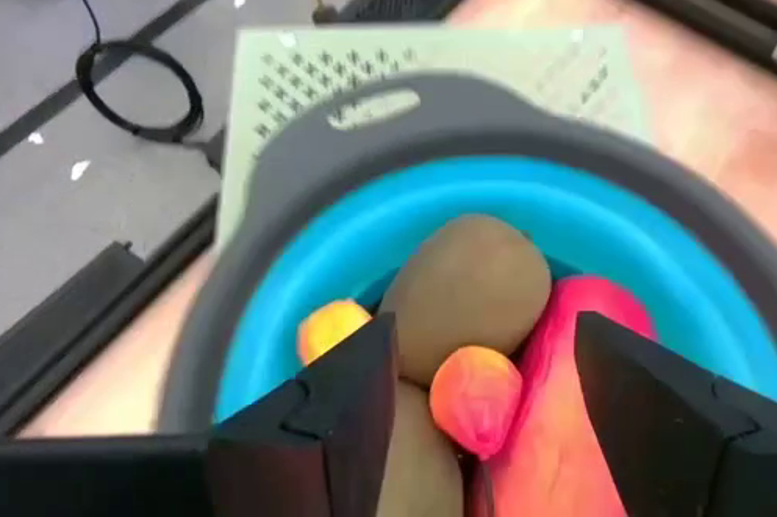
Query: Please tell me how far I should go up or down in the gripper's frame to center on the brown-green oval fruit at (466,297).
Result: 2.2 centimetres down.
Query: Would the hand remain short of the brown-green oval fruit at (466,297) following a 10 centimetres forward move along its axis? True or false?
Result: False.
